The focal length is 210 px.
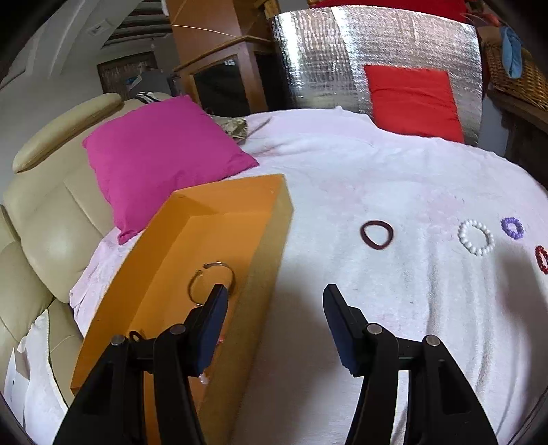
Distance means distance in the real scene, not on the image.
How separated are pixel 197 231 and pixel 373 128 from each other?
21.60 inches

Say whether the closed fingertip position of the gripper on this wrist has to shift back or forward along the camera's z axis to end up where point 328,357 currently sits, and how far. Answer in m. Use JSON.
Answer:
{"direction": "forward", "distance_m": 0.022}

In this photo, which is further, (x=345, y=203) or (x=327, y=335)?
(x=345, y=203)

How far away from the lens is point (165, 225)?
0.30 meters

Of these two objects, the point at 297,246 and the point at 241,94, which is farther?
the point at 241,94

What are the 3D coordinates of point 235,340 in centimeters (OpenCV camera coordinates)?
(-2.9, 7.9, 14.1)

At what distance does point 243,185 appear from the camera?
282 mm

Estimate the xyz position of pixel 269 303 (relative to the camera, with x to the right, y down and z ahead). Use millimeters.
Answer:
(-4, 69, 204)

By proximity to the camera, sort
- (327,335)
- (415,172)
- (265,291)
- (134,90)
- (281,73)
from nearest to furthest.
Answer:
(327,335) → (265,291) → (415,172) → (281,73) → (134,90)

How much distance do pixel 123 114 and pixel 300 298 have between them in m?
0.88

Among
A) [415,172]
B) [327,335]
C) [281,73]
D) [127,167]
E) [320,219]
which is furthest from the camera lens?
[281,73]

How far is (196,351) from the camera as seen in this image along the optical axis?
0.07m

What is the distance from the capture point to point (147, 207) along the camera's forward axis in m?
0.39

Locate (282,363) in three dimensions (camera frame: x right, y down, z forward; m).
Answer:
(0.007, 0.112, 0.160)

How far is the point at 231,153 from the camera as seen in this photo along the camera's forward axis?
0.49 meters

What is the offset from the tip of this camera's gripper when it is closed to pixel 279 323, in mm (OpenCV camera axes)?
(6, 49, 57)

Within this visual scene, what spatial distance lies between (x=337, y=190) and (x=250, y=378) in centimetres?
29.9

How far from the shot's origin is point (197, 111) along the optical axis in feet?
1.63

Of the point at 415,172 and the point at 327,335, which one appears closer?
the point at 327,335

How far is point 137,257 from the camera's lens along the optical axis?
253 millimetres

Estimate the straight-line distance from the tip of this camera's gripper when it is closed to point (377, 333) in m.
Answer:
0.07

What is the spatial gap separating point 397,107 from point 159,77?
4.50 metres

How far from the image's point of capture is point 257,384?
5.88 inches

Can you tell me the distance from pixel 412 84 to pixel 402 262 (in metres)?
0.83

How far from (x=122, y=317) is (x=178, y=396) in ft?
0.84

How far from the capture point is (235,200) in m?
0.31

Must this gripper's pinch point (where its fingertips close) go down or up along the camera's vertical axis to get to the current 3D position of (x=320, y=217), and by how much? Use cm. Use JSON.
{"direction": "up", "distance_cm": 6.0}
